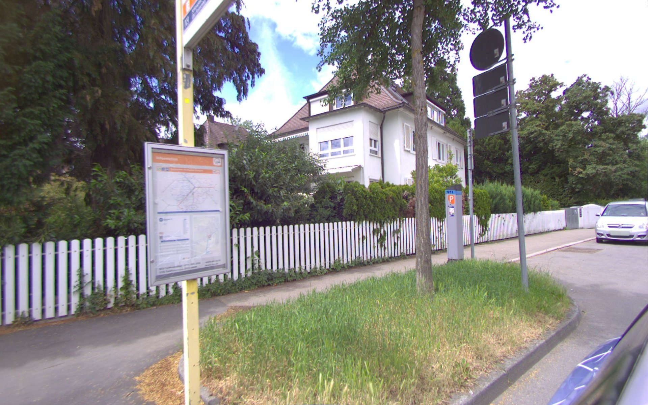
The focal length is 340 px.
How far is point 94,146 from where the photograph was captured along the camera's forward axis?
7.01m

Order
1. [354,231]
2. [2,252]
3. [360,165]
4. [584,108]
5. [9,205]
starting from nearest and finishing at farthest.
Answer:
[2,252] < [9,205] < [354,231] < [360,165] < [584,108]

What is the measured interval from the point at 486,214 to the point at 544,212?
20.4 feet

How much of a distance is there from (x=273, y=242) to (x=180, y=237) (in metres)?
1.83

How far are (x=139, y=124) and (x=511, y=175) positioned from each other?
28.6m

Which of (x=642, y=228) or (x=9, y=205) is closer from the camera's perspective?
(x=9, y=205)

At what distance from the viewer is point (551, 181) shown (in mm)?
25601

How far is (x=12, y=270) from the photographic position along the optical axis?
441 cm

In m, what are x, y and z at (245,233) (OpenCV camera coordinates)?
(-1.42, 0.63, 6.35)

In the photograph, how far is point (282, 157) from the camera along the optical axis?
8.52 metres

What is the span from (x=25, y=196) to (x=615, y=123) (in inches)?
1320

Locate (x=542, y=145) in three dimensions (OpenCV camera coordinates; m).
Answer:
(17.40, -3.97, 26.15)

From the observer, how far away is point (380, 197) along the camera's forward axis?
888 cm

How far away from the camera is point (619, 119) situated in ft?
80.8

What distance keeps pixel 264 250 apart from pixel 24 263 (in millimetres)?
3552

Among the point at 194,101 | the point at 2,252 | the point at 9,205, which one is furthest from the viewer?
the point at 9,205

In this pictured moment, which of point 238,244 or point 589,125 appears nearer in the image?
point 238,244

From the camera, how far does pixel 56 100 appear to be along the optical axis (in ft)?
17.1

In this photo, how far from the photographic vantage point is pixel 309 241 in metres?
7.28

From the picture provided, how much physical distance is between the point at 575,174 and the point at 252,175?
26.7 metres

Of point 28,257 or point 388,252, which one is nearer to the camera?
point 28,257

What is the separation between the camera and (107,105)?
633cm

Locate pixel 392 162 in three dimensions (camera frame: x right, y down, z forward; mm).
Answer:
(3929, -1869, 18146)
